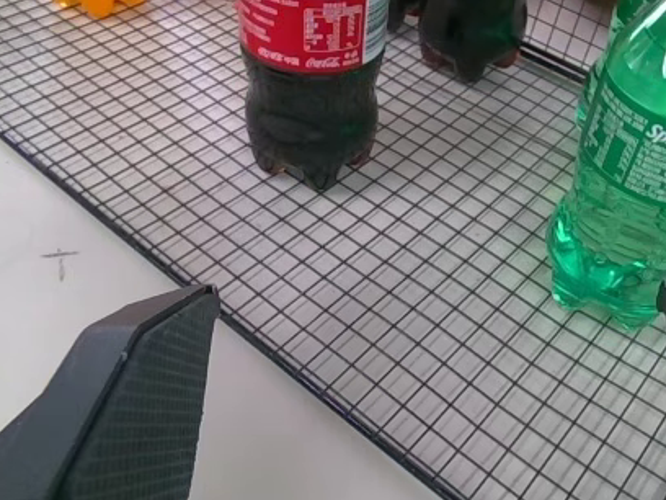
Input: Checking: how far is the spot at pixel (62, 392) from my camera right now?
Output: 2.7 inches
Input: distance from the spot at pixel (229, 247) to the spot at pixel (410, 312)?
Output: 3.3 inches
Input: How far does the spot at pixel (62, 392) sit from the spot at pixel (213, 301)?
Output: 1.3 inches
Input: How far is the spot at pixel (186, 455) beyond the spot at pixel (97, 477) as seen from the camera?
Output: 0.9 inches
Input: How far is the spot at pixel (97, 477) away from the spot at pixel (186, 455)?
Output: 0.9 inches
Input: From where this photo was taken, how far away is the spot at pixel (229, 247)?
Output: 11.3 inches
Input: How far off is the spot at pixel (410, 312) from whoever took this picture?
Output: 10.5 inches
